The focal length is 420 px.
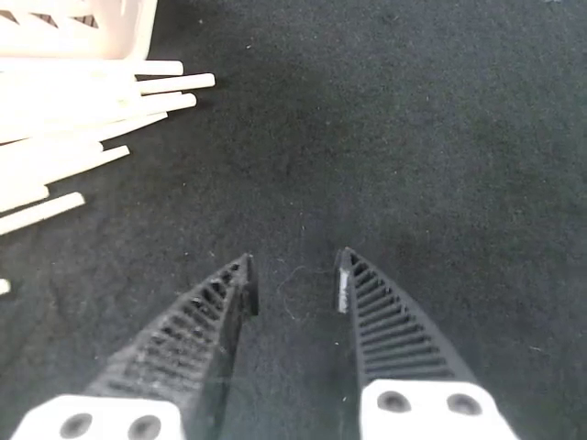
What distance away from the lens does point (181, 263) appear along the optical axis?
17.7cm

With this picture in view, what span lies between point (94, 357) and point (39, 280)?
1.55 inches

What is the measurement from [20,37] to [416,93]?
17.9 cm

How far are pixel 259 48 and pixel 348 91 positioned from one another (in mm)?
50

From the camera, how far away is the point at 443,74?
0.212 m

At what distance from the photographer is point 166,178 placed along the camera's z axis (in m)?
0.188

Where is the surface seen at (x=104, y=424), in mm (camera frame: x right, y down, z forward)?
(-33, 38, 75)

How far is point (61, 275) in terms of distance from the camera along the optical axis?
0.567ft

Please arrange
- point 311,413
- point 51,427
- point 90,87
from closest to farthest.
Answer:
1. point 51,427
2. point 311,413
3. point 90,87

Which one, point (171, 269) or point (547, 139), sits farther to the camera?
point (547, 139)

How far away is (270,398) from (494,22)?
0.716ft

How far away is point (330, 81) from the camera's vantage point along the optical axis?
0.682ft

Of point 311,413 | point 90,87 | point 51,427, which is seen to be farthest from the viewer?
point 90,87

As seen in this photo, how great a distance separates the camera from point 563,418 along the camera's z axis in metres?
0.166

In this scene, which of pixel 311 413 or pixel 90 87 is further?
pixel 90 87

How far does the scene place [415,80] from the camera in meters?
0.210

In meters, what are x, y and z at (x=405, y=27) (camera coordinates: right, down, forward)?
(0.061, -0.098, 0.220)

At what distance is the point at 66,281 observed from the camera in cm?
17.2

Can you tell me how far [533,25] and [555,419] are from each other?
0.194 m

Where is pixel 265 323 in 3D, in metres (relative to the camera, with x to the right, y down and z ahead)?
(-0.010, 0.045, 0.171)

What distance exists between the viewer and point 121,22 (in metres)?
0.185

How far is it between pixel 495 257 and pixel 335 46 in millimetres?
128
